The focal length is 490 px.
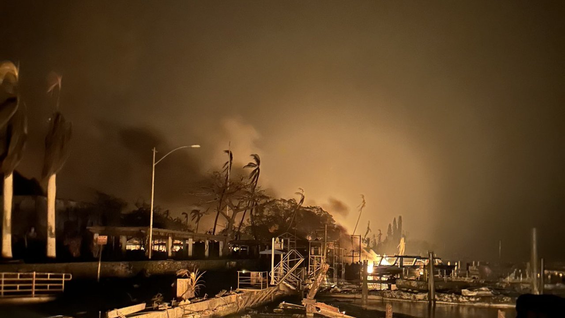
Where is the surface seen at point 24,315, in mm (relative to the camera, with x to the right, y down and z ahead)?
(-10039, 6078, 18922)

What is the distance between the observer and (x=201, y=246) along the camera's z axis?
6494cm

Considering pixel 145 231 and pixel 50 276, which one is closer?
pixel 50 276

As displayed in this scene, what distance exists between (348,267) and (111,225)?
32370mm

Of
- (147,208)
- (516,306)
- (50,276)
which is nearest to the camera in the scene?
(516,306)

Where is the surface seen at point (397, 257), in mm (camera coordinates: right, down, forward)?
(16883, 14365, 71250)

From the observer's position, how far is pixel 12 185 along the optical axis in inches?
1238

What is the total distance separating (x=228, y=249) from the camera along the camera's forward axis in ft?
193

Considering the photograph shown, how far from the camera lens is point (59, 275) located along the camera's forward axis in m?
25.1

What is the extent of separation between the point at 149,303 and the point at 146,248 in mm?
14411

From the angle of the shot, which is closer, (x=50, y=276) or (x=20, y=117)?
(x=50, y=276)

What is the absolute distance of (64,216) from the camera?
4988 cm

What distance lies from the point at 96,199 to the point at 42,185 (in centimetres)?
1473

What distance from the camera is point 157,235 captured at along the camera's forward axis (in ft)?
142

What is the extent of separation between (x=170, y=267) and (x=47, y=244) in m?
9.47

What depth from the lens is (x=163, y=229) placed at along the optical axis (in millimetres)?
40438

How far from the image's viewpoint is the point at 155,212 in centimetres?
6888

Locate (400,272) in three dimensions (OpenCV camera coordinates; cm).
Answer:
(1709, 1651, 7075)

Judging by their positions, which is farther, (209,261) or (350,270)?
(350,270)

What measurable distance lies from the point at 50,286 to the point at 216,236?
3059 centimetres

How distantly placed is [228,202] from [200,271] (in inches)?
881

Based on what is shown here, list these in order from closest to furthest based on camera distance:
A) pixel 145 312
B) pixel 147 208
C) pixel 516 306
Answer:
pixel 516 306
pixel 145 312
pixel 147 208

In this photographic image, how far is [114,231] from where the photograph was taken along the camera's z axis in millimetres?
38969
